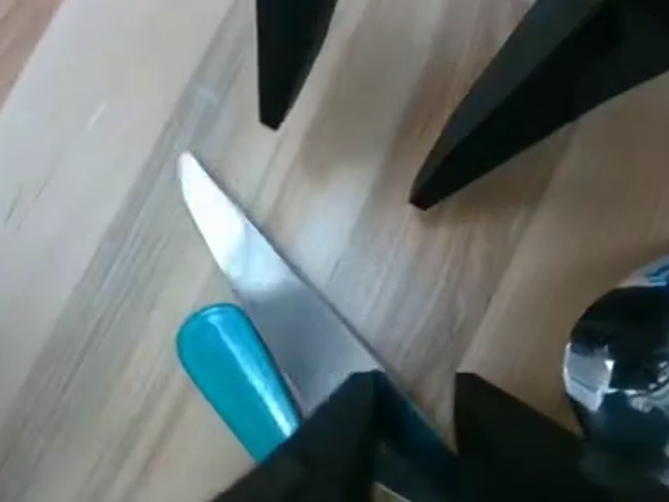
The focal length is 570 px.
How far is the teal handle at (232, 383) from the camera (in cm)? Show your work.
Actual span ≈ 1.6 cm
Endpoints: (207, 400), (271, 358)
Span in pixels = sqrt((271 - 207)^2 + (400 - 358)^2) = 77 px
Distance = focal length * actual span / span in pixels = 570 * 1.6 / 77 = 11.8 cm
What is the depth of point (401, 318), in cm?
11.7
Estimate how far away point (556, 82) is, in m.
0.086
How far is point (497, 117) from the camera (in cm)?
9.4
